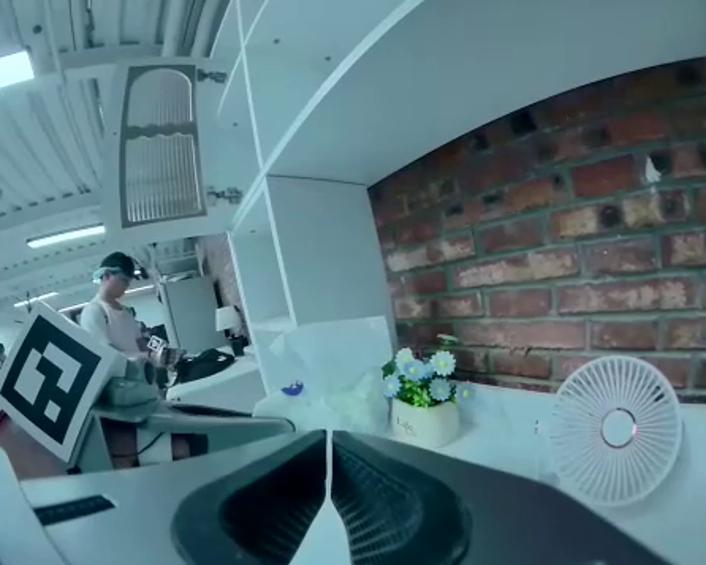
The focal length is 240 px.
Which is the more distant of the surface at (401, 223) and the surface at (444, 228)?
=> the surface at (401, 223)
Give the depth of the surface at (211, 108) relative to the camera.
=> about 57.7 cm
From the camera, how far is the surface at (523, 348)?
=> about 38.3 cm
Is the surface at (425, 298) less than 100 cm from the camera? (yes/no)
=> yes
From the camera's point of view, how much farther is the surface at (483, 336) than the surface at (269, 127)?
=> about 6.3 cm
